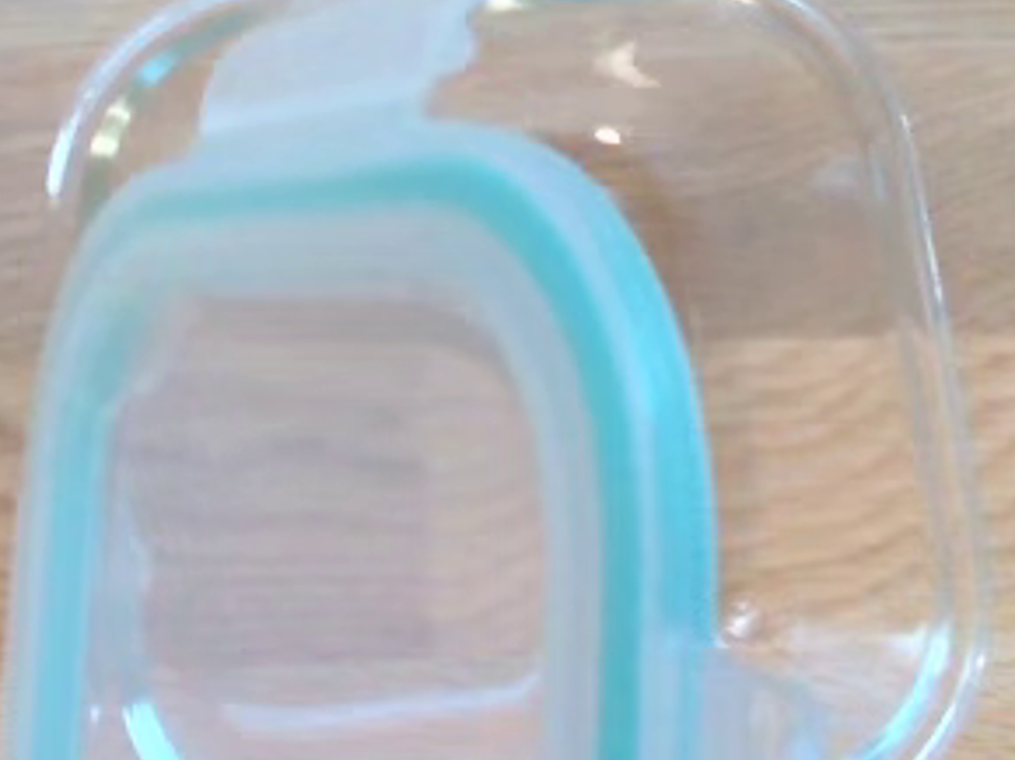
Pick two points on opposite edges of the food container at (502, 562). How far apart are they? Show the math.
Actual span ≈ 16.0 cm
Edges: (33, 441), (964, 441)
Apparent span = 964 - 33 = 931 px
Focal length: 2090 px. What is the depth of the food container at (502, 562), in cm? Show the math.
Depth = focal length · actual span / apparent span = 2090 · 16.0 / 931 = 35.9 cm
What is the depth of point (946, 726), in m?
0.353
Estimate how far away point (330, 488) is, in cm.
34.1
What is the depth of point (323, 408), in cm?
34.3
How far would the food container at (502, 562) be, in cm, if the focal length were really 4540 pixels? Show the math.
Depth = focal length · actual span / apparent span = 4540 · 16.0 / 931 = 78.0 cm
